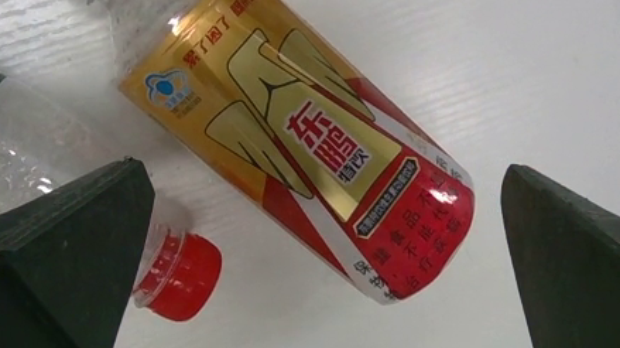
Q1. Alignment check: must the gold-and-red bottle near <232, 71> move left or right in the picture to be in line with the fixed gripper?
A1. Right

Q2. Is the gold-and-red bottle located up or down from the red cap near <187, 268>, as seen in the picture?
A2. Up

Q3. Which way along the left-right axis of the frame is the red cap near <187, 268> from the hand?
A3. Left

Q4. If the gripper moves 3 cm forward, will its fingertips overshoot the gold-and-red bottle?
A4. No

Q5. Would a 3 cm advance of the gripper push its fingertips past the spot where they're even with the red cap near <187, 268>?
A5. Yes

